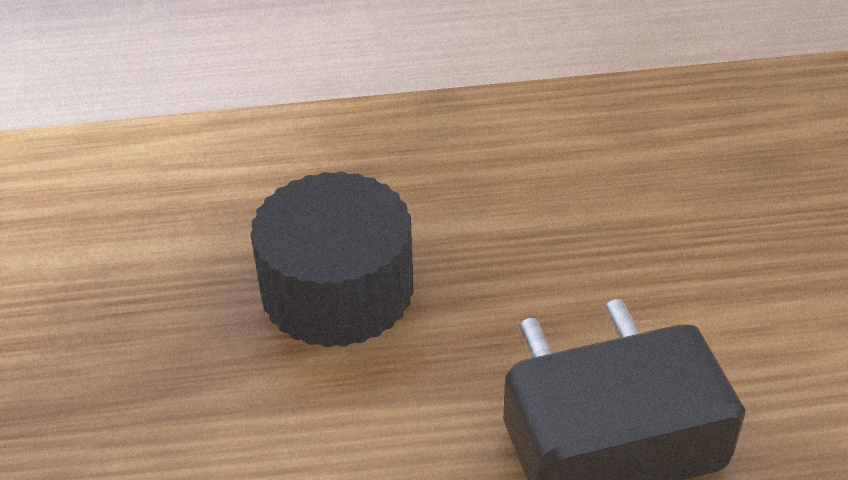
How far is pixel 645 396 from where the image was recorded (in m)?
0.219

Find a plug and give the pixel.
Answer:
(621, 405)

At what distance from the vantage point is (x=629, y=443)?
0.704 feet

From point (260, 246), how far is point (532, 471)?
0.075m

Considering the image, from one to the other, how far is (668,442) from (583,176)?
9.3cm

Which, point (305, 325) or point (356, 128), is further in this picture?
point (356, 128)

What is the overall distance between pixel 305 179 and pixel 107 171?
6.3 cm

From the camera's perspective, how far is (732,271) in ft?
0.887

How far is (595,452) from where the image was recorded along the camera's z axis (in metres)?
0.214

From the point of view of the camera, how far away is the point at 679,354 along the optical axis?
0.743 ft

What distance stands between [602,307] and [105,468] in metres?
0.111

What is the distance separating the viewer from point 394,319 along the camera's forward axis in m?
0.261

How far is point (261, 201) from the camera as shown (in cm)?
29.0

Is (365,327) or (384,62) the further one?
(384,62)

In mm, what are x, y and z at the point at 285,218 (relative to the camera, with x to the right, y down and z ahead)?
(-30, -5, 256)

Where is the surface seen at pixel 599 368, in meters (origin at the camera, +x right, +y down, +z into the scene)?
(0.033, 0.024, 0.224)

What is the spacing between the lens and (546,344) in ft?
0.788

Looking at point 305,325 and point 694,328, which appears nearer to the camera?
point 694,328
